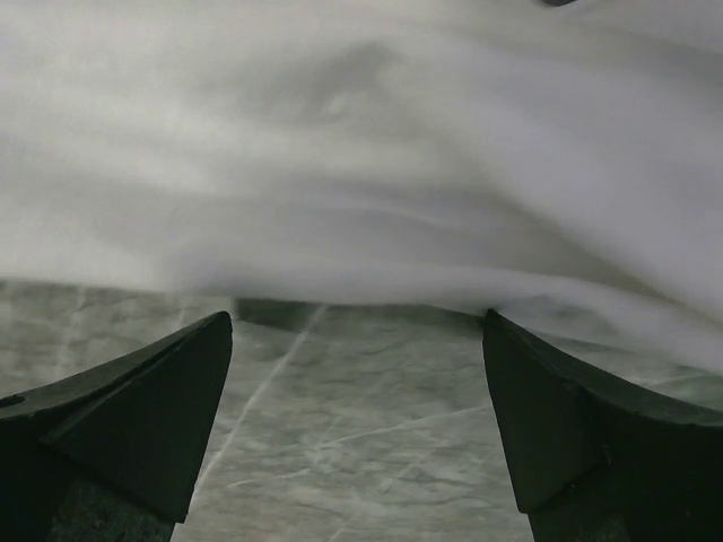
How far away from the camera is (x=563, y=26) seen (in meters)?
0.102

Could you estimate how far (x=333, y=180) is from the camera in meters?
0.127

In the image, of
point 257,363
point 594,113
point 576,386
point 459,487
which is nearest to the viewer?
point 576,386

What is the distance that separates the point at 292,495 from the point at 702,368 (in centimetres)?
18.2

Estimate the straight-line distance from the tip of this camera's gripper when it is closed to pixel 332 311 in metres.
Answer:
0.009

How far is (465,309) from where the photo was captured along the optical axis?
0.483 feet

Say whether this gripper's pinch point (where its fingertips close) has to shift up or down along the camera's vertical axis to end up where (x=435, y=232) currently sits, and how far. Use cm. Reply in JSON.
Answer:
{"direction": "up", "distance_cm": 2.9}

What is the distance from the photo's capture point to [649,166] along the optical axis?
0.385ft

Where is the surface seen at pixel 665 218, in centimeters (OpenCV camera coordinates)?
(8.4, -1.4, 12.5)

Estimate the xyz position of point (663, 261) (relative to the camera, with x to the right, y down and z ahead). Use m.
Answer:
(0.088, -0.002, 0.132)

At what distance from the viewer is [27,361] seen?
0.588ft

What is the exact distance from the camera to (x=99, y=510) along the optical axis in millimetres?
79

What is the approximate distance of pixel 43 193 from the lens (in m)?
0.137

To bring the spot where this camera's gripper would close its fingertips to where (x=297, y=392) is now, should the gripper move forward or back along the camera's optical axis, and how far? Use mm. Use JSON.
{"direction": "forward", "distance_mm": 26}

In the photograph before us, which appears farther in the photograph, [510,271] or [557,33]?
[510,271]

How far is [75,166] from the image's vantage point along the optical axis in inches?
5.15

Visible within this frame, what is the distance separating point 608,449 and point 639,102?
8.6 cm

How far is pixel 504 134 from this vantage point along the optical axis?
0.116 meters

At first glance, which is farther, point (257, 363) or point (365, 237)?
point (257, 363)

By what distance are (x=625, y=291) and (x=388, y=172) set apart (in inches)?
3.31

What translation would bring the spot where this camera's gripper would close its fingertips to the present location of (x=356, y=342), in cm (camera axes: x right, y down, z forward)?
(0.0, 0.8, 1.0)

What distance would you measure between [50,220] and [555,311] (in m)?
0.166

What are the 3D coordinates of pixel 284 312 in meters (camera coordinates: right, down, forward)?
(-0.030, 0.015, 0.154)

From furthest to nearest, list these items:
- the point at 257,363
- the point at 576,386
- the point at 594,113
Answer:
the point at 257,363
the point at 594,113
the point at 576,386

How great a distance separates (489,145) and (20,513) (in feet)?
0.394

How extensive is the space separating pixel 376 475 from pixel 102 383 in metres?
0.146
